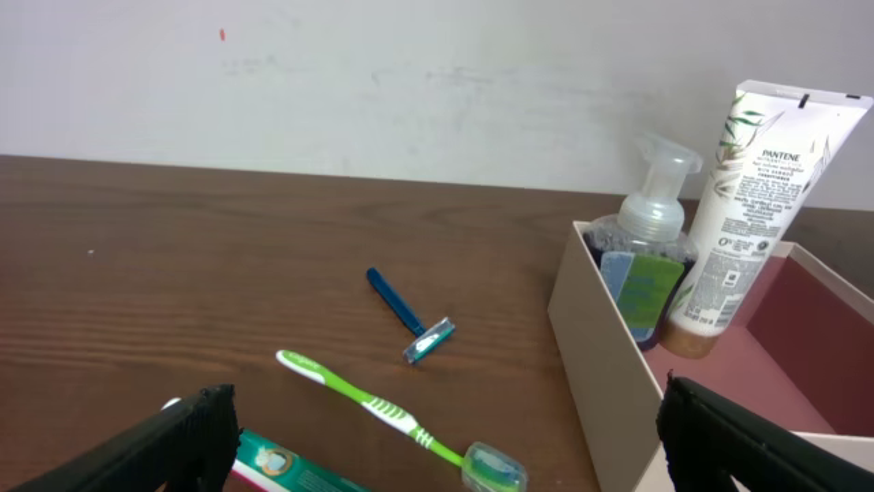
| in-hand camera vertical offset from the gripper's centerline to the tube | 0.8 inches up. |
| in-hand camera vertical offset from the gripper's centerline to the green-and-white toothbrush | 5.6 inches down. |
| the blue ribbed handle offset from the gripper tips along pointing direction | 9.8 inches. |
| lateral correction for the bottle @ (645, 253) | Right. |
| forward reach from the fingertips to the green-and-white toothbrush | 3.6 inches. |
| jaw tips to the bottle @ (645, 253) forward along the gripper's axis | 8.0 inches. |
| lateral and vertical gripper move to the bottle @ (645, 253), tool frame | 5.6 inches right and 2.6 inches down. |
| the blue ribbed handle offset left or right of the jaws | 1.6 inches left. |
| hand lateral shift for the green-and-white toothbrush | 1.1 inches right. |
